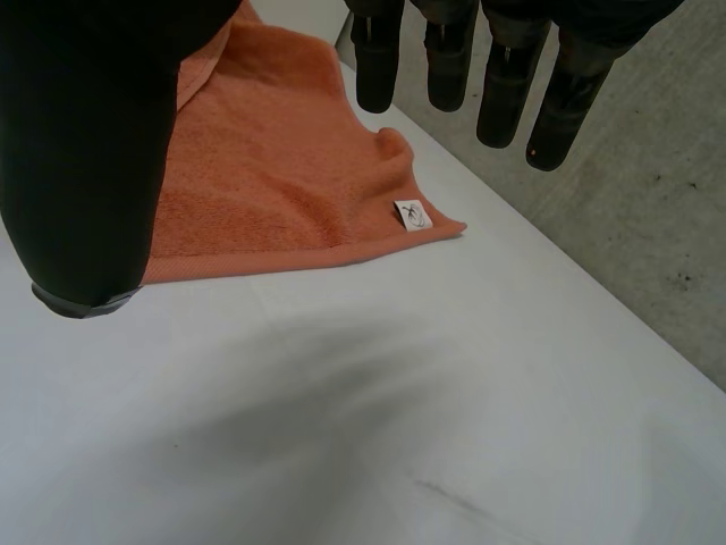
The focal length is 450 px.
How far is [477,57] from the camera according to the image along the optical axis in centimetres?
74.1

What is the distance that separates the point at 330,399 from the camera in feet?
0.786

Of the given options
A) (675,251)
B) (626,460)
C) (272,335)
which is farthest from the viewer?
(675,251)

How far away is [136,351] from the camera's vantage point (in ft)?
0.680

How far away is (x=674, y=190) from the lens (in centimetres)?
57.0

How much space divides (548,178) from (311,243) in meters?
0.485

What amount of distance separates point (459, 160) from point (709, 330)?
0.437 m

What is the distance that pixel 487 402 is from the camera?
0.298m

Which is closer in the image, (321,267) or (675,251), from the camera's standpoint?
(321,267)

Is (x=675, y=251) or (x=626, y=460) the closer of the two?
(x=626, y=460)

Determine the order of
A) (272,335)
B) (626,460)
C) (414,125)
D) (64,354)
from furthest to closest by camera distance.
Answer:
(414,125) > (626,460) > (272,335) > (64,354)

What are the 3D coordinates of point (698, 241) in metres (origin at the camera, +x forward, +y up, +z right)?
(0.557, 0.034, 0.427)

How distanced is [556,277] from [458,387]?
12.78 inches

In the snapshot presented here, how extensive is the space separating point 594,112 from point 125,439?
0.685m

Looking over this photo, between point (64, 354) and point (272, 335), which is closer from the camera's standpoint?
point (64, 354)

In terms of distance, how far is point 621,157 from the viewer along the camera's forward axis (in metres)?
0.609

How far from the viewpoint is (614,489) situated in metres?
0.292

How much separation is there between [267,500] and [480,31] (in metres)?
0.773

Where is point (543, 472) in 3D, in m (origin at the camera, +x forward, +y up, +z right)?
(0.273, -0.126, 0.114)

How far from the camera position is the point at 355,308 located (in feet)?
1.011

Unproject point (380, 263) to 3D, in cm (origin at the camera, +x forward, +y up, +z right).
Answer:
(36.7, 0.4, 1.8)

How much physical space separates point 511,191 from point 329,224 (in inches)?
18.00

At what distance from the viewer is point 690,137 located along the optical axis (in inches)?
21.82
